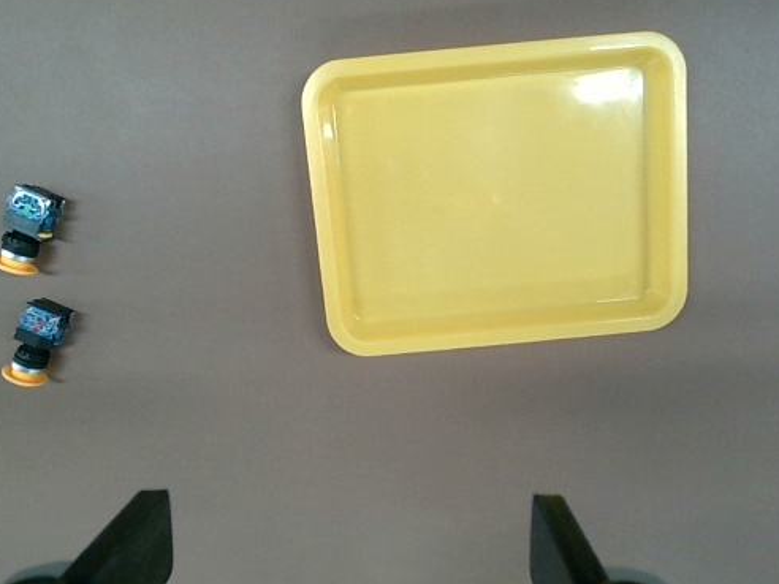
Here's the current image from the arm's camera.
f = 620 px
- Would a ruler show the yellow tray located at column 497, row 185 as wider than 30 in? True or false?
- False
